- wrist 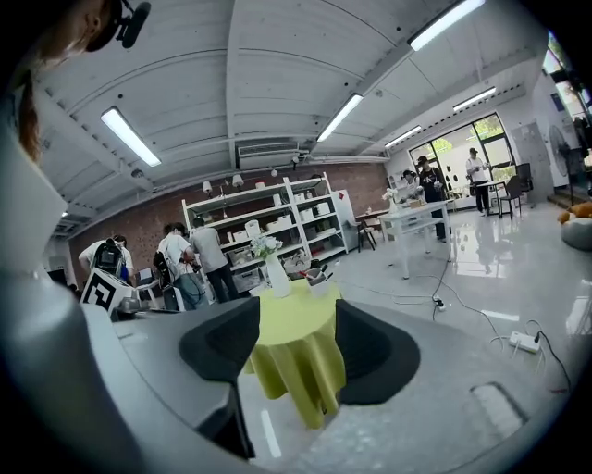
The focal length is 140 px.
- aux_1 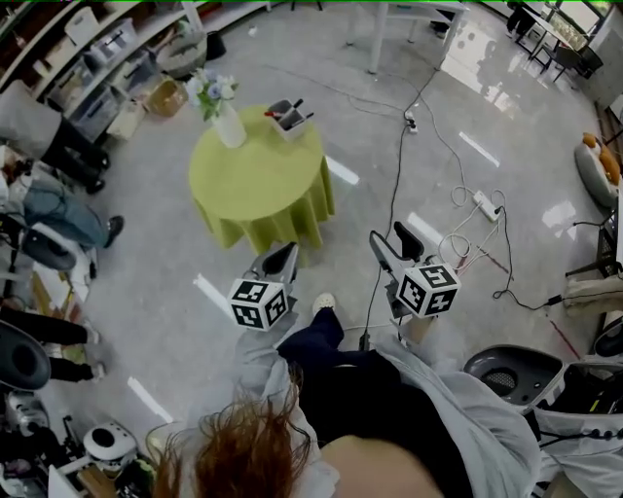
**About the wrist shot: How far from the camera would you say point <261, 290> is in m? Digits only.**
2.18

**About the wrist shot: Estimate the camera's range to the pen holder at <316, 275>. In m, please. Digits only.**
0.68

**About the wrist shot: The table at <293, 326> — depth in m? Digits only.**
0.43

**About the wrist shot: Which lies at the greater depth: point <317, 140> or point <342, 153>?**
point <342, 153>

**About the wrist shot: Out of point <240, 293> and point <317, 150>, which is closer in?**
point <240, 293>

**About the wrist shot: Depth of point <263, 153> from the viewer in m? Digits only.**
2.45

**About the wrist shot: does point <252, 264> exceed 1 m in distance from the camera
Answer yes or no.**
Yes.

